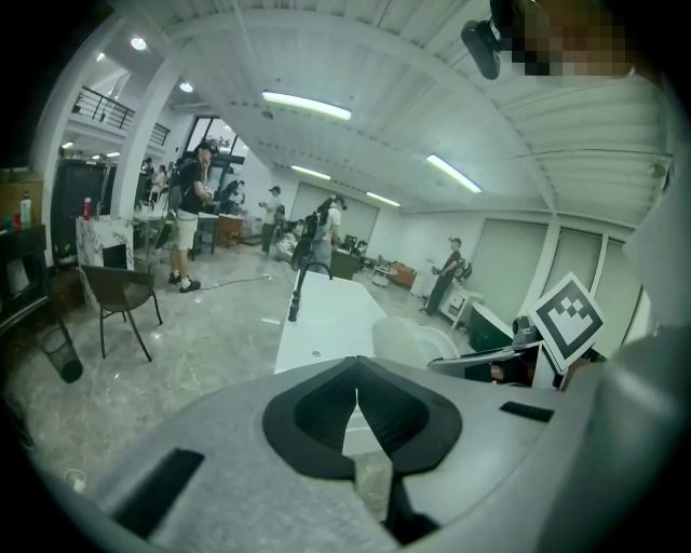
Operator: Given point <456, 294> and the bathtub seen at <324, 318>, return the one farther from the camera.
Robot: Point <456, 294>
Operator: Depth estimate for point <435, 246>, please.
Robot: 449 centimetres
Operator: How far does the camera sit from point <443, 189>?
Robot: 331 centimetres
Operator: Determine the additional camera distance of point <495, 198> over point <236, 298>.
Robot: 79 centimetres
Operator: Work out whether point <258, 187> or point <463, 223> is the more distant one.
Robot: Point <258, 187>
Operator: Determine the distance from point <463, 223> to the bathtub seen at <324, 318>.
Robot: 444 centimetres
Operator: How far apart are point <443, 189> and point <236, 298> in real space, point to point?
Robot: 454 centimetres
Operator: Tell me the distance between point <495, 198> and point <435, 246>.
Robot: 214 centimetres
